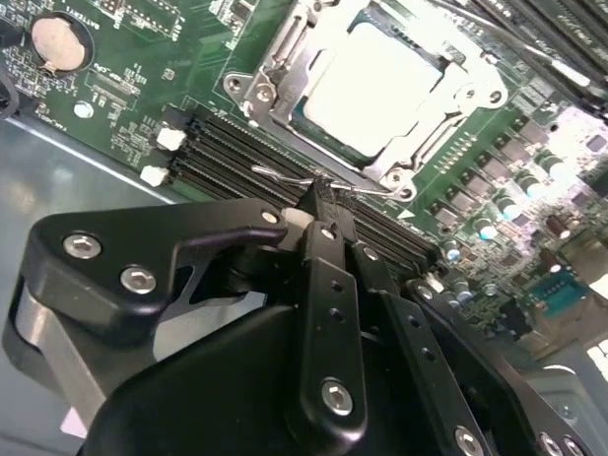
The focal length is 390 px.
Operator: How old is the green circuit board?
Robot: Can't tell from the photo
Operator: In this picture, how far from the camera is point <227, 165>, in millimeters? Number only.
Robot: 184
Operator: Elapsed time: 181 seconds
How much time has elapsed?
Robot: 181 seconds
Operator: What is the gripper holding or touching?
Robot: The gripper's fingertips appear to be at a thin metal lever beside the processor socket.
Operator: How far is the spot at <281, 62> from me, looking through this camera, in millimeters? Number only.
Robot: 152
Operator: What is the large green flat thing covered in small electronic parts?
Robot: A computer motherboard
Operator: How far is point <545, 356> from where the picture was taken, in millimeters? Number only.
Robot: 213
